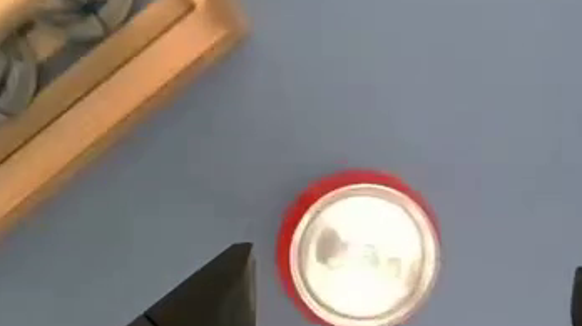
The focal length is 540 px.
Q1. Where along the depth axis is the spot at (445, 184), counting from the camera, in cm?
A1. 31.3 cm

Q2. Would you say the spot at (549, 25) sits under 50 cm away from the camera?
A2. Yep

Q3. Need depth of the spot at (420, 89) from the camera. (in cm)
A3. 31.4 cm

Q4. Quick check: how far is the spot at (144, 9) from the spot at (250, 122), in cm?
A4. 8.0 cm

